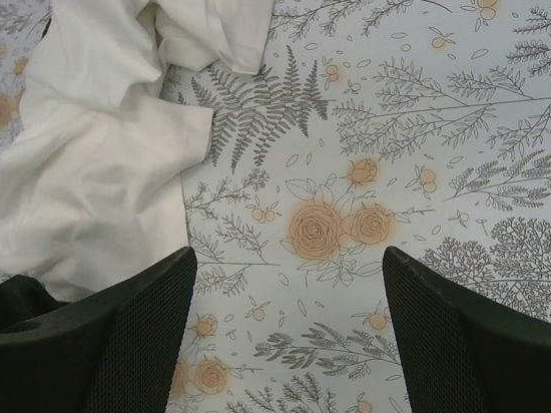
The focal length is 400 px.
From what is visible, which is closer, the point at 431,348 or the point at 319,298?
the point at 431,348

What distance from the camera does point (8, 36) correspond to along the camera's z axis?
429 millimetres

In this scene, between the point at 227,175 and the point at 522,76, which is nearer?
the point at 522,76

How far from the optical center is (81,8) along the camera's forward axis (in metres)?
0.30

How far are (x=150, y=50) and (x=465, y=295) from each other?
28.8cm

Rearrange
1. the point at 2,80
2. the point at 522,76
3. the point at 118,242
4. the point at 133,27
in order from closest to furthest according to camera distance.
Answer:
the point at 522,76, the point at 133,27, the point at 118,242, the point at 2,80

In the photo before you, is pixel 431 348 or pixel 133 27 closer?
pixel 431 348

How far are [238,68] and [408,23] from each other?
131mm

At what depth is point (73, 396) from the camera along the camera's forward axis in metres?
0.07

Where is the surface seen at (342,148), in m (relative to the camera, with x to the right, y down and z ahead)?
(0.050, -0.043, 0.291)

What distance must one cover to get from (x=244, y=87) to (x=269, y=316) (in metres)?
0.18

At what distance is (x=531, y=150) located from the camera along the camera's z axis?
24.8 cm

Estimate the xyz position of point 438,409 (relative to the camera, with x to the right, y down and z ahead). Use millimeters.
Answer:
(40, 49, 93)

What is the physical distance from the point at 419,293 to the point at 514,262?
180mm

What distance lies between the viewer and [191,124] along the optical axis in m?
0.32

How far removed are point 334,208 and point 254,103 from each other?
0.11 metres

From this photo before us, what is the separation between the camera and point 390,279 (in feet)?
0.46

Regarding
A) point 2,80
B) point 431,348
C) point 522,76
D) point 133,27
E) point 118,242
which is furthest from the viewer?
point 2,80

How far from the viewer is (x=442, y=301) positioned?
91mm

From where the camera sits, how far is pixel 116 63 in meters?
0.31

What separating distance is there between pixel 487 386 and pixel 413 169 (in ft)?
0.72

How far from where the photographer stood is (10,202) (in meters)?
0.36

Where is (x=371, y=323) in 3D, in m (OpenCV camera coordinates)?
(0.067, 0.082, 0.272)
